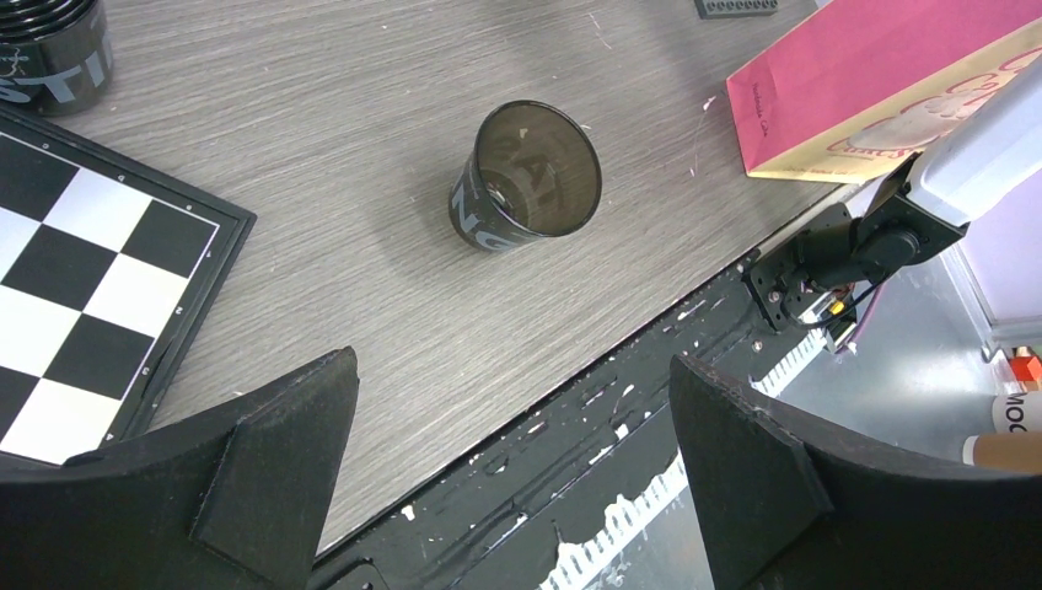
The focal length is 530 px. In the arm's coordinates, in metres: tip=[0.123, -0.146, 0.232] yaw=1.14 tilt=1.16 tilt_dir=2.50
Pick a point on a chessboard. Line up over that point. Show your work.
Chessboard: pixel (121, 242)
Spot straight below the gripper: (363, 396)
Offset right in the picture ≈ -0.138 m
Offset up in the picture ≈ 0.076 m
Picture right, in the arm's axes = (cos(yaw), sin(yaw)) = (cos(1.14), sin(1.14)) = (0.418, 0.909)
Picture up, in the arm's axes = (-sin(yaw), cos(yaw)) = (-0.909, 0.418)
Move = offset right × picture right + offset up × picture up = -0.138 × (0.418, 0.909) + 0.076 × (-0.909, 0.418) = (-0.127, -0.094) m
Target = tip + move = (0.123, -0.146) + (-0.127, -0.094) = (-0.004, -0.240) m
Distance to move = √((-0.127)² + (-0.094)²) = 0.158 m
Lined up to begin with (within 0.02 m)? 0.158 ≥ 0.02, so no
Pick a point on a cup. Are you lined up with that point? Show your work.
Cup: pixel (526, 191)
Spot straight below the gripper: (363, 396)
Offset right in the picture ≈ 0.101 m
Offset up in the picture ≈ 0.151 m
Picture right, in the arm's axes = (cos(yaw), sin(yaw)) = (cos(1.14), sin(1.14)) = (0.418, 0.909)
Picture up, in the arm's axes = (-sin(yaw), cos(yaw)) = (-0.909, 0.418)
Move = offset right × picture right + offset up × picture up = 0.101 × (0.418, 0.909) + 0.151 × (-0.909, 0.418) = (-0.095, 0.155) m
Target = tip + move = (0.123, -0.146) + (-0.095, 0.155) = (0.028, 0.009) m
Distance to move = √((-0.095)² + 0.155²) = 0.182 m
Lined up (within 0.02 m)? 0.182 ≥ 0.02, so no
